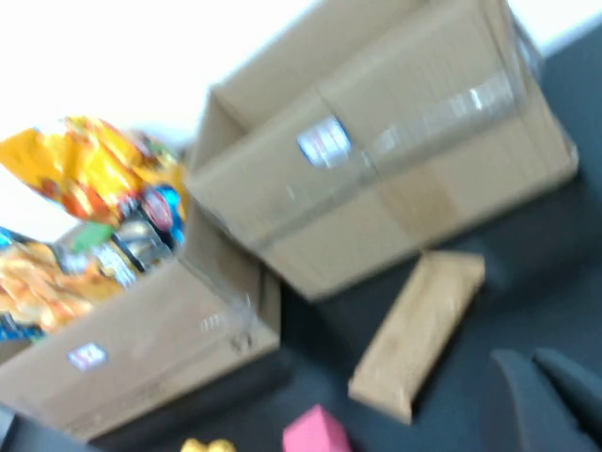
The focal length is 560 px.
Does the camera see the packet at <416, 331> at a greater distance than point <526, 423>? Yes
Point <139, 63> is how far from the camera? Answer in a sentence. That's 65.7 cm.
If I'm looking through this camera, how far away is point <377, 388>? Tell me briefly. Around 41.8 cm.
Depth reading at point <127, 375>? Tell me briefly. 54.4 cm from the camera.
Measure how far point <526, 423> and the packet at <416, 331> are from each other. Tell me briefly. Approximately 35.1 cm.
